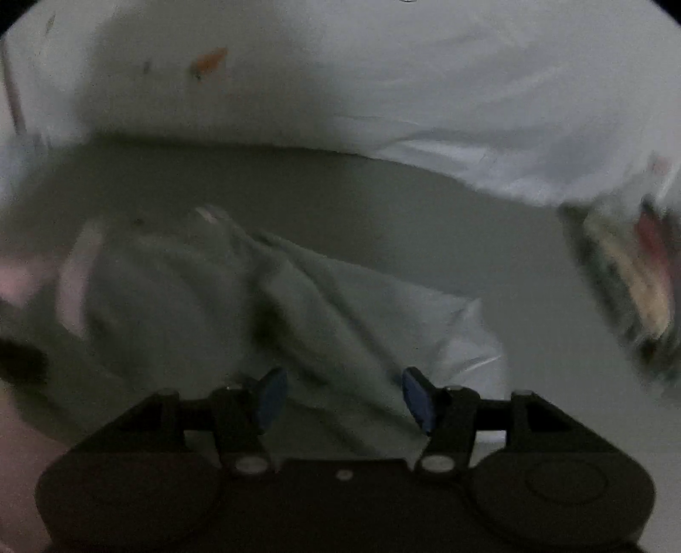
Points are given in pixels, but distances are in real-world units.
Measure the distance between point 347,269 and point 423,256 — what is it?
0.054 meters

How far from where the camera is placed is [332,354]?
0.519ft

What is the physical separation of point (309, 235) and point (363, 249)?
3.7 centimetres

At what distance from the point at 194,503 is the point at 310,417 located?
0.102 metres

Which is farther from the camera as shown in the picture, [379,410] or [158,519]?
[379,410]

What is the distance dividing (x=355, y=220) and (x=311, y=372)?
0.344ft

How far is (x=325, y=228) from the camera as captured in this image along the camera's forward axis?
20.4cm

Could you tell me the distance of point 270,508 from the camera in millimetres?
43

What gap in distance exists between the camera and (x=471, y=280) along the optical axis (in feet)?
0.674

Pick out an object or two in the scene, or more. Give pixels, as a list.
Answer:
- sheet (383, 77)

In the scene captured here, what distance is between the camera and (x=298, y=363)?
15.3 centimetres

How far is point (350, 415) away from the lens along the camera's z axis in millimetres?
144

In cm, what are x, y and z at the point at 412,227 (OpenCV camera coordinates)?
(4.4, -4.6, 20.4)

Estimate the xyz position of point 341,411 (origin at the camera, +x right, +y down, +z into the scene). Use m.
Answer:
(-0.002, 0.055, 0.144)

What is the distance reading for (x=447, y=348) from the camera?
173mm

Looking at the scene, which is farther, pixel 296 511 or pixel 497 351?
pixel 497 351

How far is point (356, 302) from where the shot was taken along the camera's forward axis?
0.595 feet
